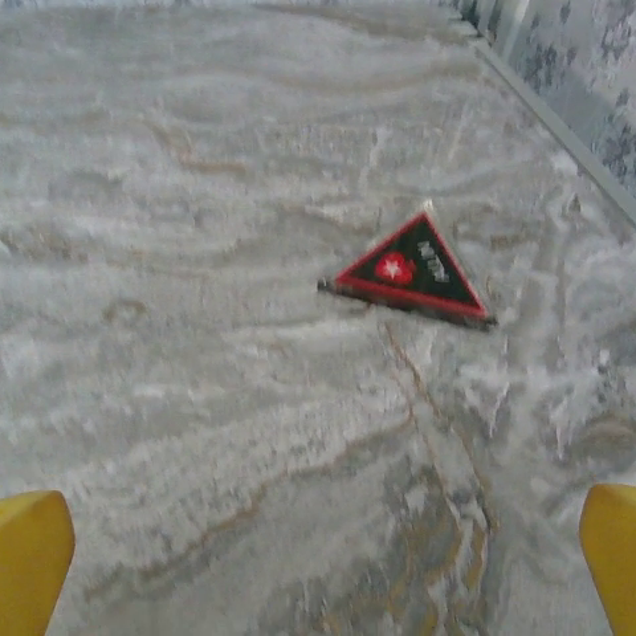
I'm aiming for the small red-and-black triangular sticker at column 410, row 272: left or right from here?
Right
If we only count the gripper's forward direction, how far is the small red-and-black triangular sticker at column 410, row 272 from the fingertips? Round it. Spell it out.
Twelve centimetres
